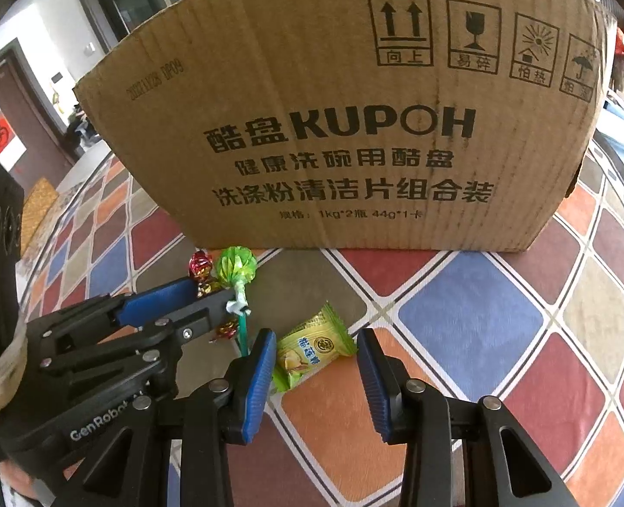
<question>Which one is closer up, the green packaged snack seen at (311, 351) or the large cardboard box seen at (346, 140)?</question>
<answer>The large cardboard box</answer>
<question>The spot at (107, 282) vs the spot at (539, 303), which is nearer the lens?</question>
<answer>The spot at (539, 303)</answer>
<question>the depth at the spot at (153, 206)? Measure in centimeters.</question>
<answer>Roughly 25.1 centimeters</answer>
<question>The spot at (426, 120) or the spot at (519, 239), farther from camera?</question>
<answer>The spot at (519, 239)</answer>
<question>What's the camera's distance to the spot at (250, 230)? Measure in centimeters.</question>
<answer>Roughly 15.3 centimeters</answer>
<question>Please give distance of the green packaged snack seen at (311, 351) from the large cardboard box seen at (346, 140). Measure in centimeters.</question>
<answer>Roughly 9.1 centimeters</answer>
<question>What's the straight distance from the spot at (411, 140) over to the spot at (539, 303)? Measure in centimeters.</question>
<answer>Roughly 11.8 centimeters</answer>
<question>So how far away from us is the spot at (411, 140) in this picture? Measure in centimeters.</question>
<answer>Roughly 8.4 centimeters</answer>
